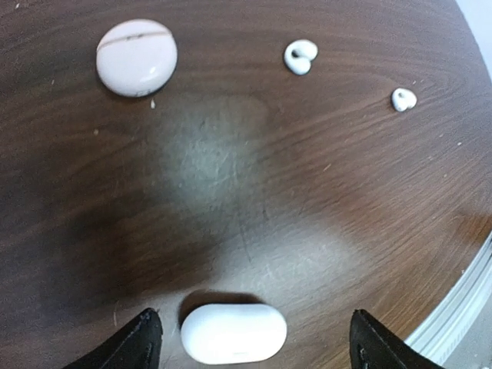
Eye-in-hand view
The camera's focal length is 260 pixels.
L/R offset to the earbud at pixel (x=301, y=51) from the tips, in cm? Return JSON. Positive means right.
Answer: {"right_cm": 3.5}
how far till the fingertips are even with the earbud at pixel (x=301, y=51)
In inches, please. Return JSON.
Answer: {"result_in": 5.6}
